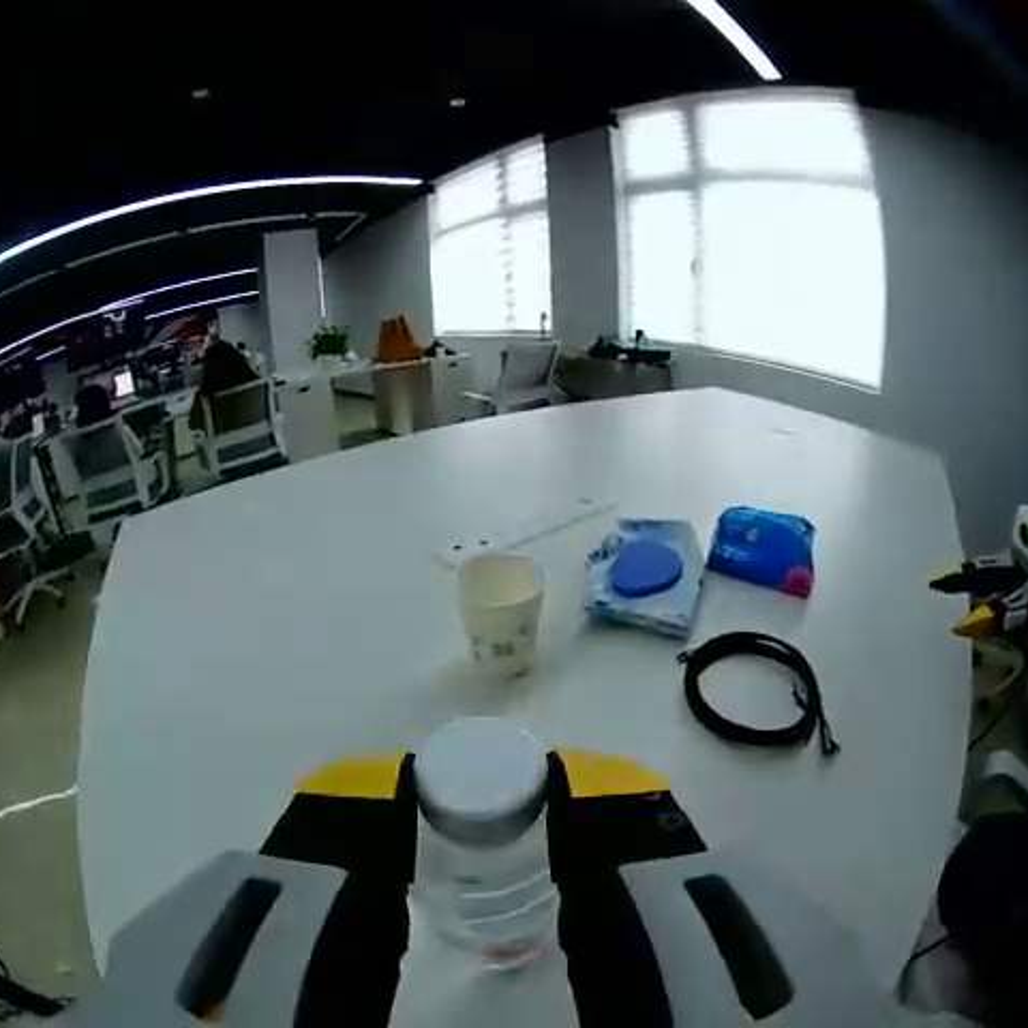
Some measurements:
**Making a two-panel strip of the paper cup and the blue tissue pack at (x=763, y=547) arranged as they are in the photo, which panel goes on the left, the blue tissue pack or the paper cup?**
The paper cup.

**If your gaze crosses the photo side to side and lands on the blue tissue pack earlier than the paper cup, which edge is it heading toward, left or right?**
Left.

